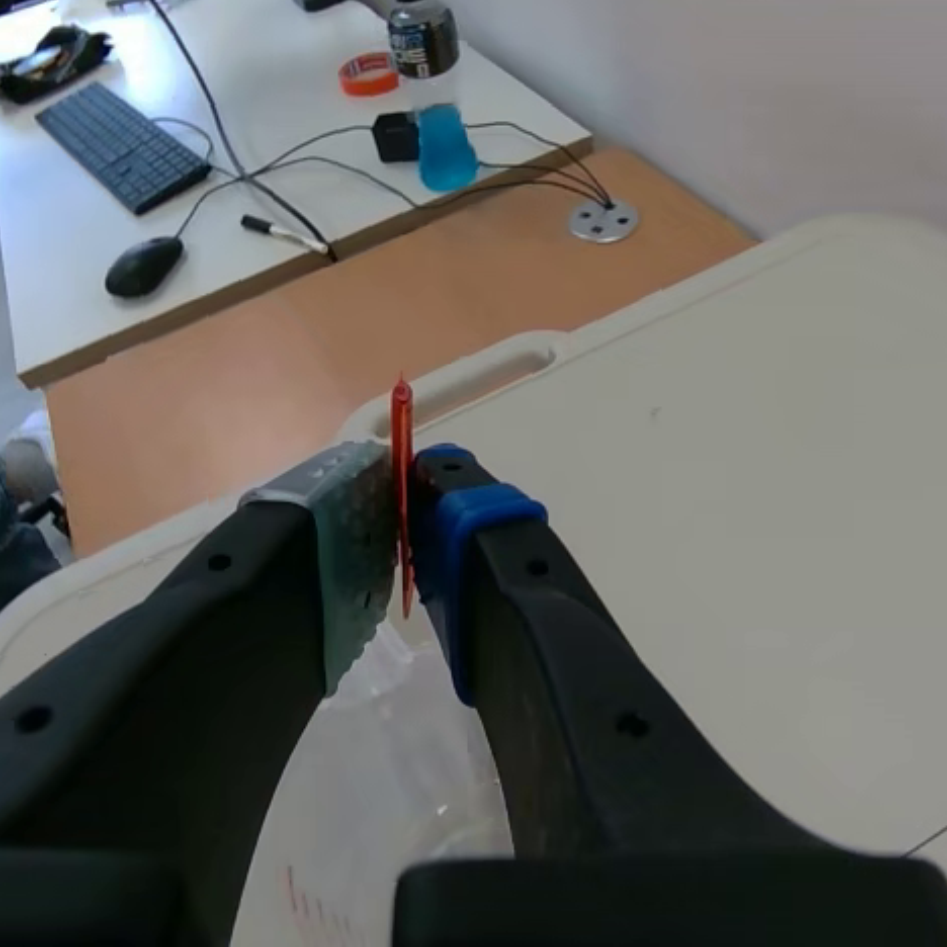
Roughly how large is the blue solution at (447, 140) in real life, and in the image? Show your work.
Real span ≈ 9.1 cm
Edges: (446, 105), (450, 190)
Span in pixels = √((450 - 446)² + (190 - 105)²) = 85 px
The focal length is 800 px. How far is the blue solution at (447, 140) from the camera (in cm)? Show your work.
Depth = focal length × real span / span in pixels = 800 × 9.1 / 85 = 85.6 cm
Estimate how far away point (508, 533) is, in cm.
9.9
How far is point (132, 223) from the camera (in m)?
0.97
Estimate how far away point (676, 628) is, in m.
0.32
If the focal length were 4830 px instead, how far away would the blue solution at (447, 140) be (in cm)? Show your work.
Depth = focal length × real span / span in pixels = 4830 × 9.1 / 85 = 517.1 cm
